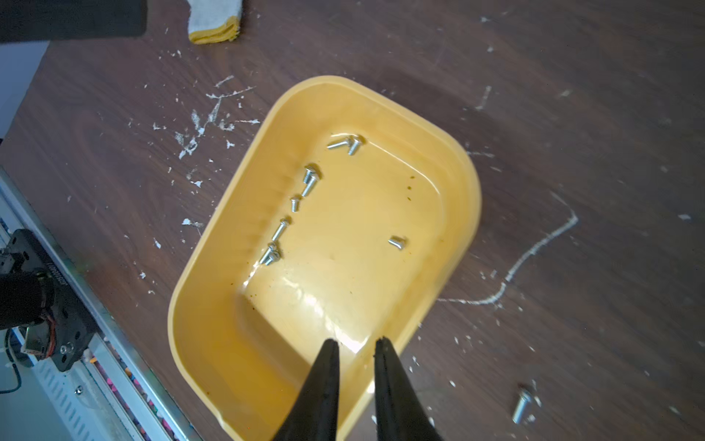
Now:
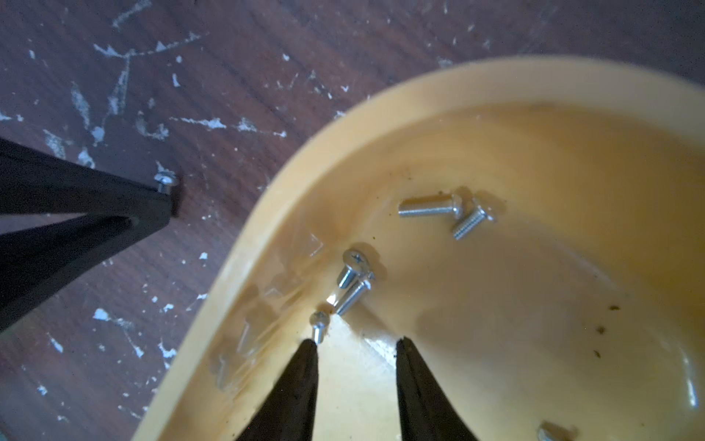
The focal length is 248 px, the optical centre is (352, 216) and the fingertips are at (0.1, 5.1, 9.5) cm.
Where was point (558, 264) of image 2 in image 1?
[389, 161]
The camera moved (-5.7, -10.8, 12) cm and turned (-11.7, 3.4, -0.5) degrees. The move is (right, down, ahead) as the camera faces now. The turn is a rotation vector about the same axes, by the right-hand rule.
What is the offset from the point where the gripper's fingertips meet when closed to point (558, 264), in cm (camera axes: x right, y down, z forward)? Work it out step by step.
Same point in image 1: (389, 161)
Lens distortion: small
Corrected for the turn = (389, 161) rotated by (11.7, -3.4, 0.5) degrees = (377, 105)
Parallax in x = 377 - 558 = -181 px
Pixels from centre = 377 - 352 = 25 px
Depth = (focal length * move right - pixels from centre * move ahead) / parallax = (248 * (-5.7) - 25 * 12) / (-181) = (-1413.6 - 300) / (-181) = -1713.6 / (-181) = 9.5 cm
Right of the camera = (x - centre x) * depth / focal length = (558 - 352) * 9.5 / 248 = 7.9 cm
Down from the camera = (y - centre y) * depth / focal length = (264 - 216) * 9.5 / 248 = 1.8 cm
From the fingertips = (right, down, depth) - fingertips = (7.9, 1.8, 9.5) - (0.1, 5.1, 9.5) = (7.8, -3.3, 0.0) cm
Between the fingers? no
